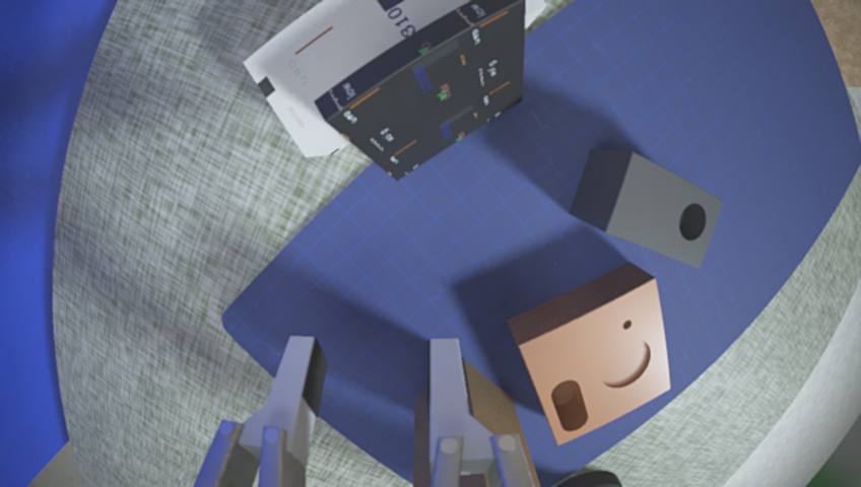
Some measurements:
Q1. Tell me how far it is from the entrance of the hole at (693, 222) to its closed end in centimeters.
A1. 2.3 centimetres

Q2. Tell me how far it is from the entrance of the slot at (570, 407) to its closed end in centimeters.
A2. 3.2 centimetres

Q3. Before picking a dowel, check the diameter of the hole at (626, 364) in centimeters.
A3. 4.0 centimetres

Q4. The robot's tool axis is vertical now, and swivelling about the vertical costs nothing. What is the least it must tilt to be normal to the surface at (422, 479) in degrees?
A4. 90°

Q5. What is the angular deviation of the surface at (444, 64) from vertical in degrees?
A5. 23°

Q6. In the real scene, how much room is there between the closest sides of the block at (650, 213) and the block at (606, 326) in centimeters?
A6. 1.6 centimetres

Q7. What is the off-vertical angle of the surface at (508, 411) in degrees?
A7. 0°

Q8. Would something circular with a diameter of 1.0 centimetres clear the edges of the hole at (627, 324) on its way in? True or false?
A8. false

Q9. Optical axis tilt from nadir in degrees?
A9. 15°

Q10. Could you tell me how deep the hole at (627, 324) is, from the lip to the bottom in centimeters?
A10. 0.6 centimetres

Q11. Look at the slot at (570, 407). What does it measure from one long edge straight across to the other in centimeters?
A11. 2.1 centimetres

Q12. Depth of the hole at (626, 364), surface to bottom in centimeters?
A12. 0.3 centimetres

